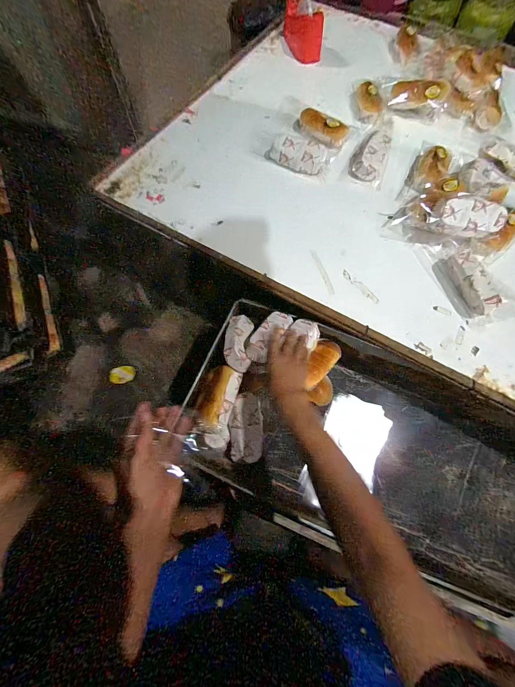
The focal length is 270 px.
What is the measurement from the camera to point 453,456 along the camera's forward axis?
0.594 meters

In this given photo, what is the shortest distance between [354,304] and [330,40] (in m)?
1.050

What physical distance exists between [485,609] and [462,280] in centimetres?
61.6

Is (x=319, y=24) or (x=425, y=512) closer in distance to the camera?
(x=425, y=512)

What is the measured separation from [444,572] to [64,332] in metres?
0.770

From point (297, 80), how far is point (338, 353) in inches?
35.61

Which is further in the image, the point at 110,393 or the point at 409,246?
the point at 409,246

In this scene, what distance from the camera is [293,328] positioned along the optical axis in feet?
1.865

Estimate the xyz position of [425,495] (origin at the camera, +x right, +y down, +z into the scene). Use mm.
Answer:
(359, 324, 569)

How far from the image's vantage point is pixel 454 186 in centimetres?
60.9

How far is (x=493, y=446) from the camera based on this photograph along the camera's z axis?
1.969ft

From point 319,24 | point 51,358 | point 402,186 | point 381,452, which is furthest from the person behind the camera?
point 319,24

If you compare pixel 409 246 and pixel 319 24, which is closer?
pixel 409 246

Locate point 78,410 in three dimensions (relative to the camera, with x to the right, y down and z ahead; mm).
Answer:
(-232, 87, 347)

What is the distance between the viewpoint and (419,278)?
59.0cm

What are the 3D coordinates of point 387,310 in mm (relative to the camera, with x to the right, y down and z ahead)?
(273, -69, 560)

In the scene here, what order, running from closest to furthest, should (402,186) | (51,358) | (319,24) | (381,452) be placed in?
1. (51,358)
2. (381,452)
3. (402,186)
4. (319,24)

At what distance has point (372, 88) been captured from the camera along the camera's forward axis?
30.69 inches

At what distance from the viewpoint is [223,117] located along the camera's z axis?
77.7 centimetres

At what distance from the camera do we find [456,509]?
562 millimetres

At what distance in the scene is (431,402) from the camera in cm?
61.2

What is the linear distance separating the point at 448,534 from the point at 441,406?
0.255 meters

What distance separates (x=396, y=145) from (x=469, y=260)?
0.449 metres
